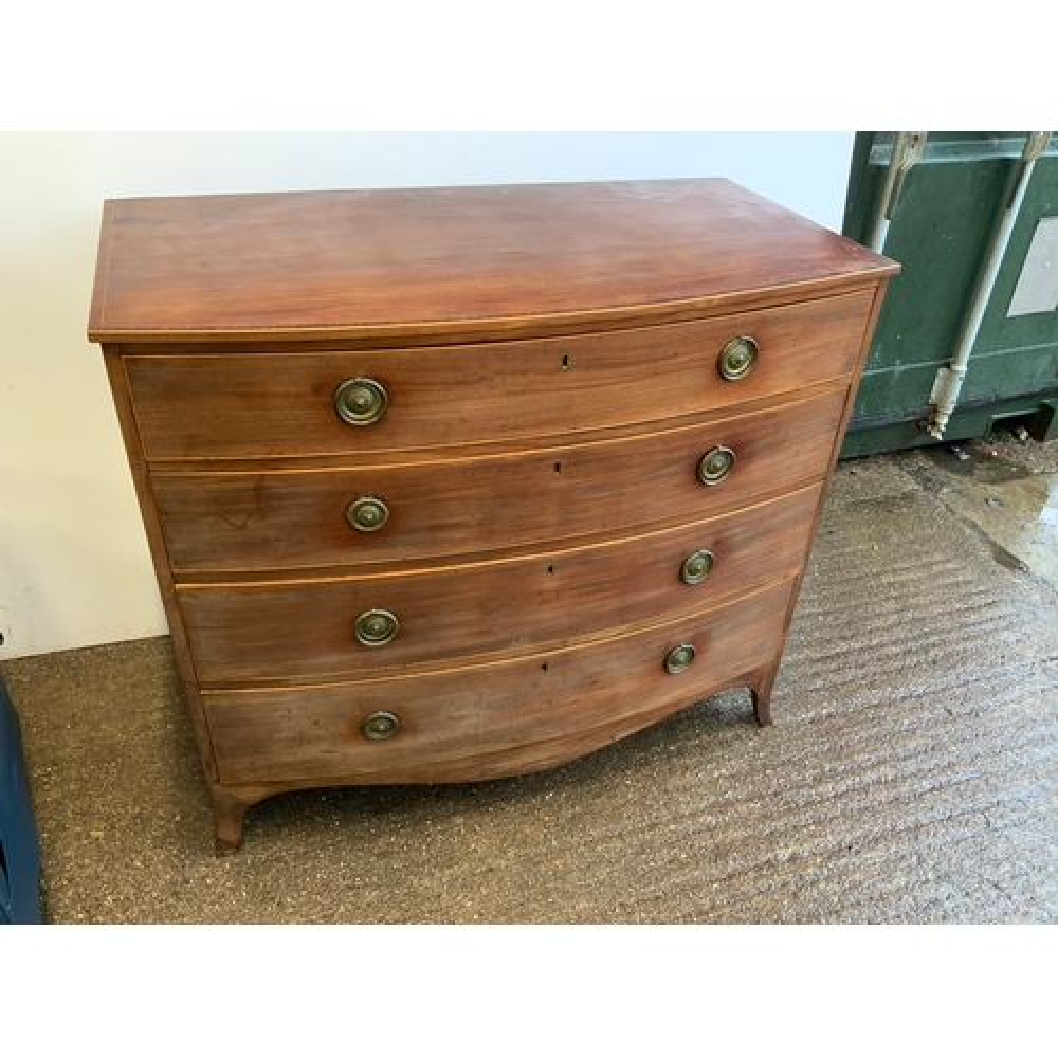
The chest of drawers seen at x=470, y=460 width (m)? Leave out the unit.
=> 1.02
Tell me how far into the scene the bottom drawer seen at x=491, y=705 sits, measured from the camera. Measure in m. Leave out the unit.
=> 2.09
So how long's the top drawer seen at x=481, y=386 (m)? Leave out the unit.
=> 0.95
